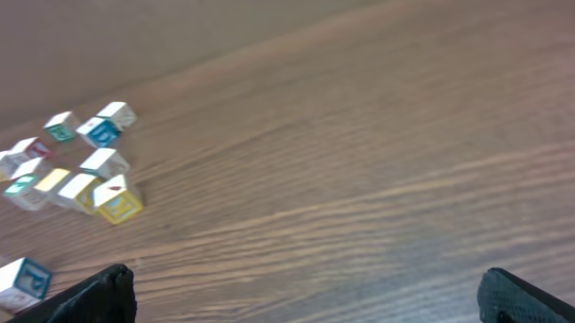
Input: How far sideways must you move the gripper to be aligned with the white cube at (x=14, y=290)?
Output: It's 0.239 meters to the left.
